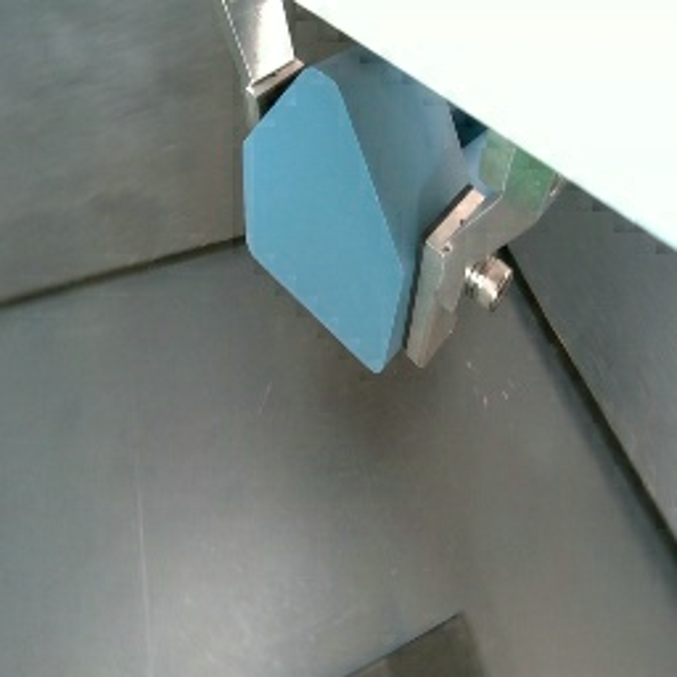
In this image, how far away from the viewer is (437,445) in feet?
0.752

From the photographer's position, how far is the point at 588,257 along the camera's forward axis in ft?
0.805

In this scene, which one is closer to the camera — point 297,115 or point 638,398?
point 297,115

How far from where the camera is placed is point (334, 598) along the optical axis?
195 mm

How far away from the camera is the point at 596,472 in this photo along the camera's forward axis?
0.224 metres

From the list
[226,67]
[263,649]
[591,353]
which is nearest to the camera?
[263,649]

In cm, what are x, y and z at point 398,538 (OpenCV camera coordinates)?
(3.4, 7.6, 20.8)

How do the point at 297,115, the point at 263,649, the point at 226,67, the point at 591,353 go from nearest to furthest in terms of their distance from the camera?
1. the point at 297,115
2. the point at 263,649
3. the point at 591,353
4. the point at 226,67

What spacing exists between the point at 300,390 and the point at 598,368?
17.1 cm

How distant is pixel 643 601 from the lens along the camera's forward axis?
0.197 meters

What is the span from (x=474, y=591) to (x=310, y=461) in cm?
9.4

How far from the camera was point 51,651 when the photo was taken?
18.4cm

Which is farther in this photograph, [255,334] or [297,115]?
[255,334]

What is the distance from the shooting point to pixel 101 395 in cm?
23.8

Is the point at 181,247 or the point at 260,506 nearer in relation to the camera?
the point at 260,506

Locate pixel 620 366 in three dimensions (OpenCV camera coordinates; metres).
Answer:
(0.160, 0.011, 0.226)

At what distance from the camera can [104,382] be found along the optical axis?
24.2cm

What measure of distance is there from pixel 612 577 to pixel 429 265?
0.591ft

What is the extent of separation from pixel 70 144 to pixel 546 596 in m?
0.324

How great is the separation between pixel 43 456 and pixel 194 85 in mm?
185

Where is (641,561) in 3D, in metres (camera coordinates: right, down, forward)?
(0.155, 0.084, 0.205)

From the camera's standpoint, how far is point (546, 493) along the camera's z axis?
0.219 m

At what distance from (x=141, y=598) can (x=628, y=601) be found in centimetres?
23.3
